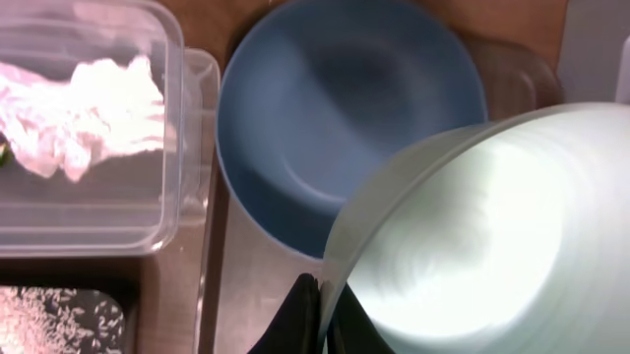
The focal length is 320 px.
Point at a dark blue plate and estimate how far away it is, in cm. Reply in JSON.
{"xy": [335, 129], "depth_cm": 27.6}
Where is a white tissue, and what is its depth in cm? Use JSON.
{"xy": [80, 109], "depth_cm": 22.3}
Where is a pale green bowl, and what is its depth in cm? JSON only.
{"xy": [472, 247], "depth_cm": 12.2}
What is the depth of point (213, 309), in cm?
27.2
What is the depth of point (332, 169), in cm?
27.8
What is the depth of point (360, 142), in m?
0.279
